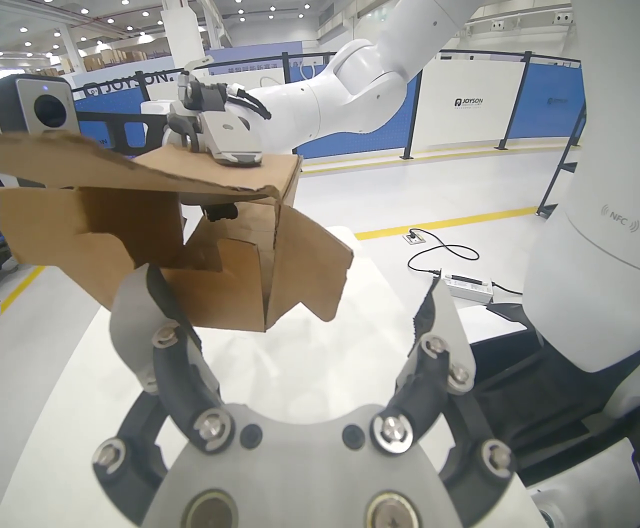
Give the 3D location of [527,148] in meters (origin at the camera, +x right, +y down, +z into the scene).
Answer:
(3.080, -1.668, 3.096)

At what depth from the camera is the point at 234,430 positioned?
0.059 meters

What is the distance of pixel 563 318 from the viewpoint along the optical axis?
0.298m

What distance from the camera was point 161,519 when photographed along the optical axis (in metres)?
0.044

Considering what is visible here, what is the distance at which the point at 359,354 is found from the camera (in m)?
0.374

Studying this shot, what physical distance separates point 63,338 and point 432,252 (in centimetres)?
220.4

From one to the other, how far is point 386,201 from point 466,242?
2.653ft

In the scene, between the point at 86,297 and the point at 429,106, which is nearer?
the point at 86,297

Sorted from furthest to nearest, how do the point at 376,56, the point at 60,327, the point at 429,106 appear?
1. the point at 429,106
2. the point at 60,327
3. the point at 376,56

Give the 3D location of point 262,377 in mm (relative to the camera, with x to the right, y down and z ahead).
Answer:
(-64, 161, 349)

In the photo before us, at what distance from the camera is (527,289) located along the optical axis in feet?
1.200

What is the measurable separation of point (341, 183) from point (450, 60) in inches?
74.65

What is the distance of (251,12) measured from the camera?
16.025ft

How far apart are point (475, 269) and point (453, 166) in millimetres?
1997

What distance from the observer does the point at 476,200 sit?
2059 millimetres

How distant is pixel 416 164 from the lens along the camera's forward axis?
2.916 m

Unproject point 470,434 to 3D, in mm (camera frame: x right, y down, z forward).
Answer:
(48, 48, 66)

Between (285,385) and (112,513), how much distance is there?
0.770 ft

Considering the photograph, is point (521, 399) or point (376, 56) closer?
point (376, 56)

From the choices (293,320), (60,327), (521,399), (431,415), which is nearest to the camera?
(431,415)

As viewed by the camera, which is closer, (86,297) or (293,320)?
(293,320)

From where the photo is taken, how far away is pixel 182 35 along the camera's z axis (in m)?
3.170

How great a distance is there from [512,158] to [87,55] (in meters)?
6.603
